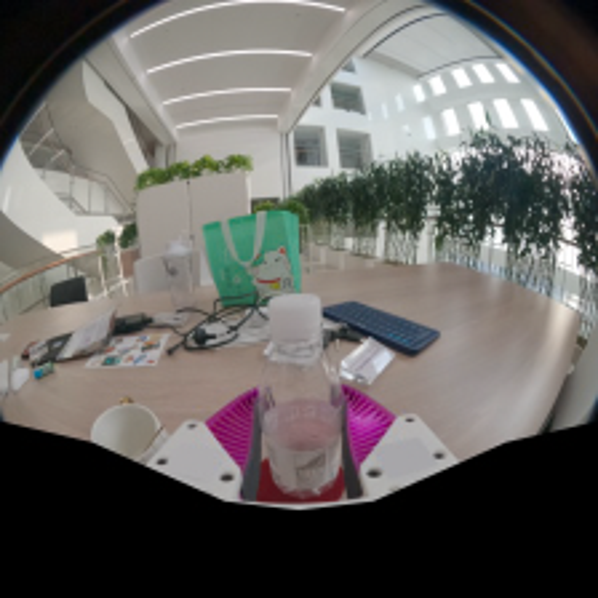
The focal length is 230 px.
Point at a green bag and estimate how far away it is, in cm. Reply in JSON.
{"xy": [257, 252], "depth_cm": 60.2}
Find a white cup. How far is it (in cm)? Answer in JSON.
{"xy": [129, 431], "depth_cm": 14.9}
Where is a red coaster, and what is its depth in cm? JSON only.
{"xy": [268, 489], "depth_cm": 14.3}
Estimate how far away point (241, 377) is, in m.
0.328
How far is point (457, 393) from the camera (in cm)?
24.2
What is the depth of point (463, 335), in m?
0.394
